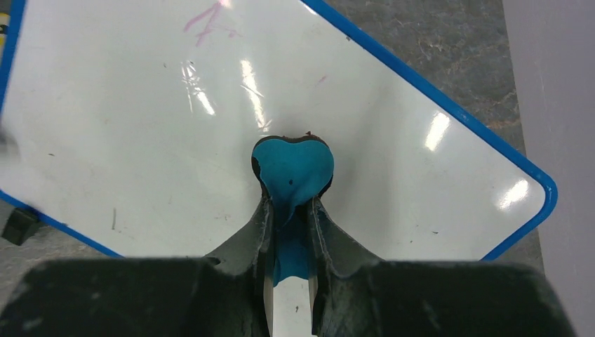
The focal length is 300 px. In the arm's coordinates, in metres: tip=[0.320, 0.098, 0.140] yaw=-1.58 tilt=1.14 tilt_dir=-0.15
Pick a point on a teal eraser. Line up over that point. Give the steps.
Teal eraser: pixel (292, 169)
Spot straight below the gripper: (292, 203)
Error right in the picture ≈ -0.006 m
Error up in the picture ≈ 0.013 m
Picture right, in the arm's axes = (cos(yaw), sin(yaw)) = (cos(-1.58), sin(-1.58)) = (-0.009, -1.000)
Picture up, in the arm's axes = (-sin(yaw), cos(yaw)) = (1.000, -0.009)
Move = error right · picture right + error up · picture up = -0.006 · (-0.009, -1.000) + 0.013 · (1.000, -0.009) = (0.013, 0.006) m
New position = tip + move = (0.320, 0.098) + (0.013, 0.006) = (0.333, 0.104) m
Distance to move = √(0.013² + 0.006²) = 0.014 m
Lined up to begin with (within 0.02 m)? 0.014 < 0.02, so yes
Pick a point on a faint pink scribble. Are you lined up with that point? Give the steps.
Faint pink scribble: pixel (210, 22)
Spot straight below the gripper: (292, 203)
Error right in the picture ≈ -0.045 m
Error up in the picture ≈ 0.091 m
Picture right, in the arm's axes = (cos(yaw), sin(yaw)) = (cos(-1.58), sin(-1.58)) = (-0.009, -1.000)
Picture up, in the arm's axes = (-sin(yaw), cos(yaw)) = (1.000, -0.009)
Move = error right · picture right + error up · picture up = -0.045 · (-0.009, -1.000) + 0.091 · (1.000, -0.009) = (0.091, 0.044) m
New position = tip + move = (0.320, 0.098) + (0.091, 0.044) = (0.411, 0.142) m
Distance to move = √(0.091² + 0.044²) = 0.101 m
Lined up (within 0.02 m)? 0.101 ≥ 0.02, so no
